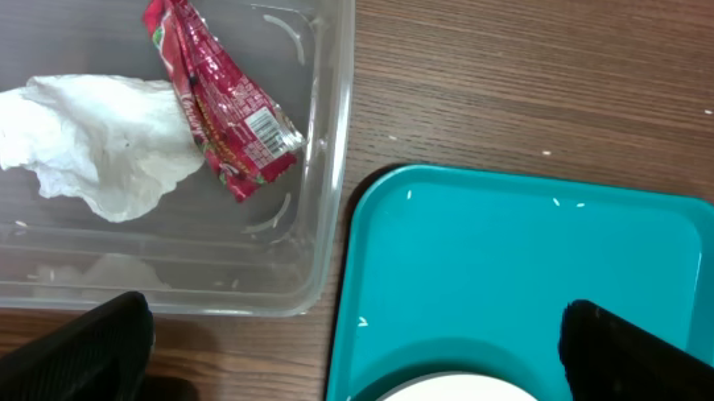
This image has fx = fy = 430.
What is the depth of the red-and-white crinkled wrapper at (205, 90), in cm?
27.3
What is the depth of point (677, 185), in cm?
34.1
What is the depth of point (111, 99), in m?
0.251
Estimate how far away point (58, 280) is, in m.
0.285
